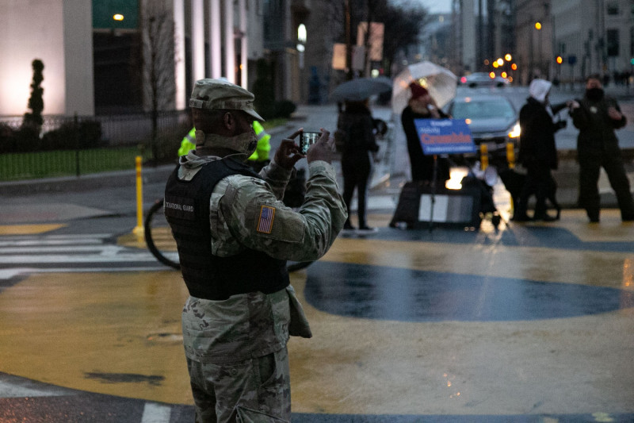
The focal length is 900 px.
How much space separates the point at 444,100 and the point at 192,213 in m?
13.1

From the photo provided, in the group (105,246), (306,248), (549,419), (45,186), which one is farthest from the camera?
(45,186)

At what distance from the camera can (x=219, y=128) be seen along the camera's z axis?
3273 millimetres

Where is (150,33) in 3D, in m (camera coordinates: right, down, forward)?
(-4.62, -4.94, 25.11)

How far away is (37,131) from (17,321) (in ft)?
52.4

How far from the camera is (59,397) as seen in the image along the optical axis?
5.62 m

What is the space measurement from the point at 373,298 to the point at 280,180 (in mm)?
5011

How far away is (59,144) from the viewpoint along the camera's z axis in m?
22.7

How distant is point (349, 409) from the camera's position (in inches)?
209

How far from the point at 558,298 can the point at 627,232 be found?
4104mm

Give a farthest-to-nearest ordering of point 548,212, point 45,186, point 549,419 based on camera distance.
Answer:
point 45,186 > point 548,212 > point 549,419

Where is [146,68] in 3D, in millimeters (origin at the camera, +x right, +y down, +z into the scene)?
(-4949, -4134, 26156)

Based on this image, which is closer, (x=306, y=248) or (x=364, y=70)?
(x=306, y=248)

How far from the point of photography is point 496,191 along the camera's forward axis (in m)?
17.6

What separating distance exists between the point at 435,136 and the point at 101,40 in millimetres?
17764

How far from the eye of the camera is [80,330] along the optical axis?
734 centimetres

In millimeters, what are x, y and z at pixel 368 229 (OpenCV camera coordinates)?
(692, 247, 12227)

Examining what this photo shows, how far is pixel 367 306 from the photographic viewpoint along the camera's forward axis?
8.04 m

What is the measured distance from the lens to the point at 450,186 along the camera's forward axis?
1281cm

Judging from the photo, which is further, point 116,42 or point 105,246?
point 116,42

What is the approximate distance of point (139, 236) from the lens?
490 inches

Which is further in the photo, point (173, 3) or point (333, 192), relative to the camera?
point (173, 3)

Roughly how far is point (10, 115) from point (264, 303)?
23395mm
